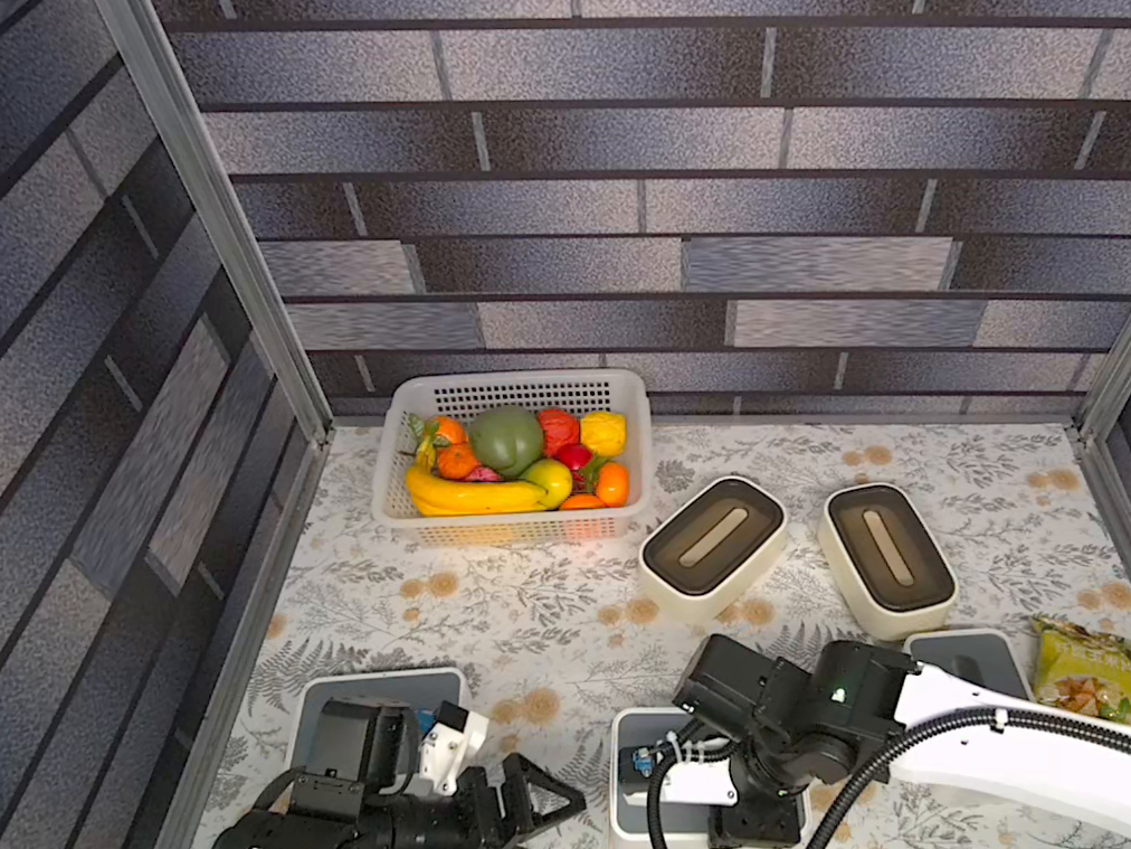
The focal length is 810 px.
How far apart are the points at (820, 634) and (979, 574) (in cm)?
23.9
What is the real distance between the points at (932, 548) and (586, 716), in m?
0.470
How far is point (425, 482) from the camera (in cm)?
101.8
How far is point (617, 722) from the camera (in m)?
0.774
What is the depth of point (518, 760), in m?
0.641
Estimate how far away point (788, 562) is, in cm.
107.7
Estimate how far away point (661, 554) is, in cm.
103.3
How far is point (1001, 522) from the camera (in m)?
1.117
